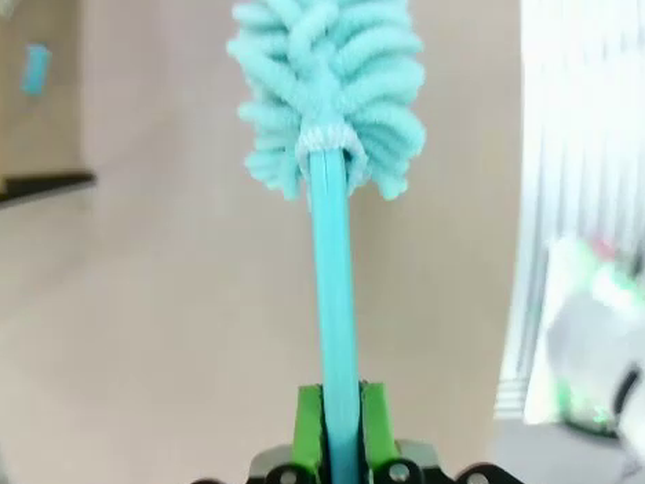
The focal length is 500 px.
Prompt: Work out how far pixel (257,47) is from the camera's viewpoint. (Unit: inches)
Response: Close to 5.1 in.

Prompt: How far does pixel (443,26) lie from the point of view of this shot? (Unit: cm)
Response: The depth is 40.5 cm.

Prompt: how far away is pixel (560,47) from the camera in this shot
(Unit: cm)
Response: Estimated at 53.5 cm.

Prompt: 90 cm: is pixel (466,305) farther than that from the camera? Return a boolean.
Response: false

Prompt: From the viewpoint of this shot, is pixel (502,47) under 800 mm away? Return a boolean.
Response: true

